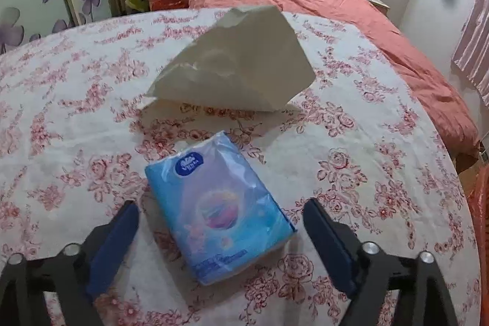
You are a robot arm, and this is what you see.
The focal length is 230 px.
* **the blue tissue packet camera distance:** 10.3 cm
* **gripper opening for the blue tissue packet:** 5.2 cm
